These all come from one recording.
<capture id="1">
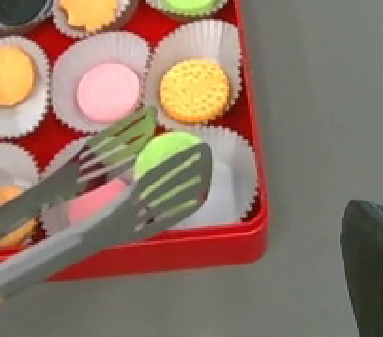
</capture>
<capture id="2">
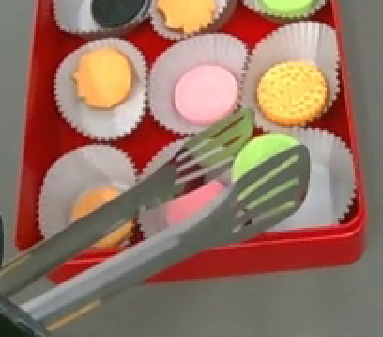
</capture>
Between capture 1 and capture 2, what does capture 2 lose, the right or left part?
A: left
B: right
B
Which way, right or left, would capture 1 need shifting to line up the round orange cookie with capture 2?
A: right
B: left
A
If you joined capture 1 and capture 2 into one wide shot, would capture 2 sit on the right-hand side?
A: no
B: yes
A
